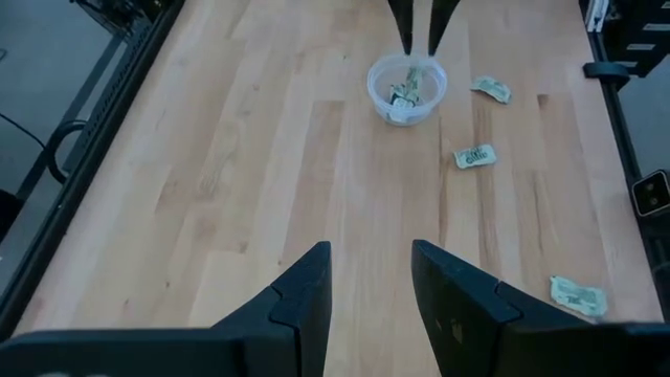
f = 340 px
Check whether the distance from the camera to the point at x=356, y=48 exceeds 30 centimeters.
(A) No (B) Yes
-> (B) Yes
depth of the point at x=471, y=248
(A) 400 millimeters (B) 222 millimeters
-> (A) 400 millimeters
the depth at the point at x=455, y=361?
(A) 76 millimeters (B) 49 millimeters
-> (A) 76 millimeters
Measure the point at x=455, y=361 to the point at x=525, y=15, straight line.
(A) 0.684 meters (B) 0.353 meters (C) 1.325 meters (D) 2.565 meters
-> (A) 0.684 meters
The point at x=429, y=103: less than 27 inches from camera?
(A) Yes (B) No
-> (A) Yes
